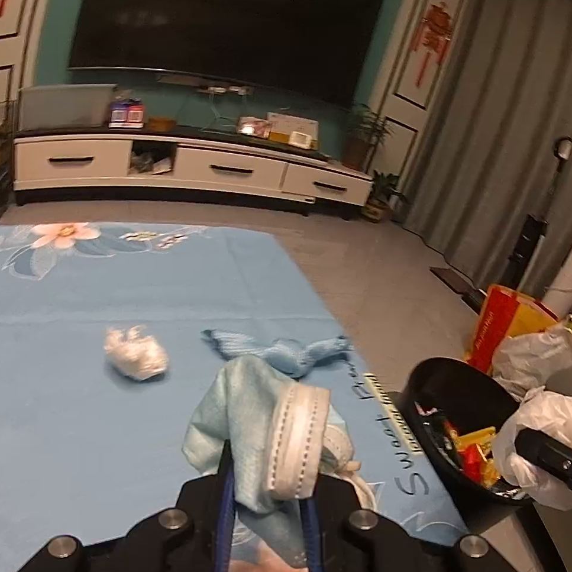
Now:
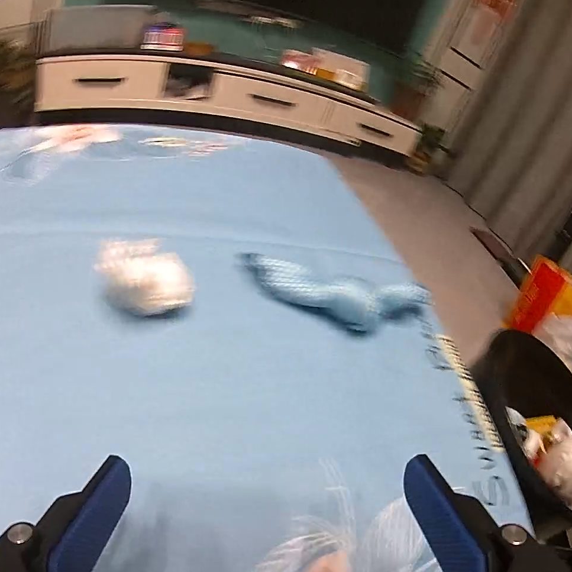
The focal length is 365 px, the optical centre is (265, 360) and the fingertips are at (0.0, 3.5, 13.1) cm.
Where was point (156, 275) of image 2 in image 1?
[142, 352]
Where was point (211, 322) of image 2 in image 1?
[184, 381]
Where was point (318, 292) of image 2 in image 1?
[261, 353]
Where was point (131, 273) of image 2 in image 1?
[127, 352]
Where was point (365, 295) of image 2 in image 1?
[297, 351]
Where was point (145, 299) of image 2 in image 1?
[136, 370]
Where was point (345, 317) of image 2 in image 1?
[282, 369]
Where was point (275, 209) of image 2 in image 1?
[229, 291]
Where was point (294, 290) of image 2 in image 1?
[243, 353]
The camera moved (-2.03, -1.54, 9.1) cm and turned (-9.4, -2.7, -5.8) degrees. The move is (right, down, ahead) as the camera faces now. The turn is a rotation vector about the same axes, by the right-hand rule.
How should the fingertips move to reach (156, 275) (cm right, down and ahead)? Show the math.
In image 1: (142, 352)
Lens distortion: small
Corrected for the turn = (142, 352) rotated by (9.4, 2.7, 5.8) degrees = (163, 280)
Parallax in x = 163 - 156 = 7 px, too small to triangulate
Estimated depth ≈ 18.9 cm
Right of the camera ≈ -6.0 cm
Down from the camera ≈ -4.7 cm
Offset = (right, down, depth) - fingertips = (-6.0, -4.7, 18.9) - (0.0, 3.5, 13.1) = (-6.0, -8.2, 5.8) cm
Between the fingers? no
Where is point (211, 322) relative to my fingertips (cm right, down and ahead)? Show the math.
In image 1: (184, 381)
Lens distortion: small
Corrected for the turn = (184, 381) rotated by (9.4, 2.7, 5.8) degrees = (203, 314)
Parallax in x = 203 - 211 = -8 px, too small to triangulate
Estimated depth ≈ 21.3 cm
Right of the camera = (x - centre x) · depth / focal length = (211 - 265) · 21.3 / 365 = -3.2 cm
Down from the camera = (y - centre y) · depth / focal length = (322 - 360) · 21.3 / 365 = -2.2 cm
Offset = (right, down, depth) - fingertips = (-3.2, -2.2, 21.3) - (0.0, 3.5, 13.1) = (-3.2, -5.7, 8.2) cm
Between the fingers? no
